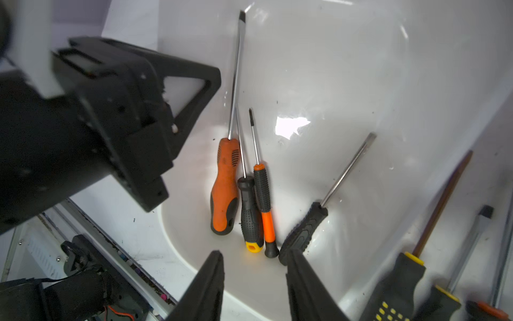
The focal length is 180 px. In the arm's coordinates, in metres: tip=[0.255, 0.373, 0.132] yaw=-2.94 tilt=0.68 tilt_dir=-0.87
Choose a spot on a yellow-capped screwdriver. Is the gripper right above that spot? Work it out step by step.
Yellow-capped screwdriver: at (249, 213)
Going straight down, the gripper lands at: (290, 220)
Offset right in the image: about -0.038 m
Offset up in the image: about 0.008 m
Image right, in the arm's axes = (cos(yaw), sin(yaw)) = (cos(-2.94), sin(-2.94)) = (-0.980, -0.200)
Image up, in the arm's axes = (-sin(yaw), cos(yaw)) = (0.200, -0.980)
Move = offset right * image right + offset up * image up = -0.038 * (-0.980, -0.200) + 0.008 * (0.200, -0.980) = (0.039, 0.000) m
Target = tip + move = (0.255, 0.373) + (0.039, 0.000) = (0.294, 0.373) m
Distance to move = sqrt(0.039^2 + 0.000^2) = 0.039 m
Lined up (within 0.02 m)? 0.039 >= 0.02, so no
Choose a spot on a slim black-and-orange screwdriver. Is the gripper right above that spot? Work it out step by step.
Slim black-and-orange screwdriver: at (264, 200)
Going straight down, the gripper lands at: (290, 220)
Offset right in the image: about -0.023 m
Offset up in the image: about 0.021 m
Image right, in the arm's axes = (cos(yaw), sin(yaw)) = (cos(-2.94), sin(-2.94)) = (-0.980, -0.200)
Image up, in the arm's axes = (-sin(yaw), cos(yaw)) = (0.200, -0.980)
Move = offset right * image right + offset up * image up = -0.023 * (-0.980, -0.200) + 0.021 * (0.200, -0.980) = (0.027, -0.016) m
Target = tip + move = (0.255, 0.373) + (0.027, -0.016) = (0.282, 0.357) m
Distance to move = sqrt(0.027^2 + (-0.016)^2) = 0.031 m
Lined up (within 0.02 m)? 0.031 >= 0.02, so no
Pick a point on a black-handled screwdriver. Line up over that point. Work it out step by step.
Black-handled screwdriver: at (304, 230)
Going straight down, the gripper lands at: (290, 220)
Offset right in the image: about 0.015 m
Offset up in the image: about -0.005 m
Image right, in the arm's axes = (cos(yaw), sin(yaw)) = (cos(-2.94), sin(-2.94)) = (-0.980, -0.200)
Image up, in the arm's axes = (-sin(yaw), cos(yaw)) = (0.200, -0.980)
Move = offset right * image right + offset up * image up = 0.015 * (-0.980, -0.200) + (-0.005) * (0.200, -0.980) = (-0.016, 0.002) m
Target = tip + move = (0.255, 0.373) + (-0.016, 0.002) = (0.239, 0.375) m
Distance to move = sqrt((-0.016)^2 + 0.002^2) = 0.016 m
Lined up to begin with (within 0.02 m)? 0.016 < 0.02, so yes
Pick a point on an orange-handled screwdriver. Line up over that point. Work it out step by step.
Orange-handled screwdriver: at (224, 189)
Going straight down, the gripper lands at: (290, 220)
Offset right in the image: about -0.061 m
Offset up in the image: about 0.031 m
Image right, in the arm's axes = (cos(yaw), sin(yaw)) = (cos(-2.94), sin(-2.94)) = (-0.980, -0.200)
Image up, in the arm's axes = (-sin(yaw), cos(yaw)) = (0.200, -0.980)
Move = offset right * image right + offset up * image up = -0.061 * (-0.980, -0.200) + 0.031 * (0.200, -0.980) = (0.066, -0.018) m
Target = tip + move = (0.255, 0.373) + (0.066, -0.018) = (0.321, 0.355) m
Distance to move = sqrt(0.066^2 + (-0.018)^2) = 0.068 m
Lined up to begin with (within 0.02 m)? 0.068 >= 0.02, so no
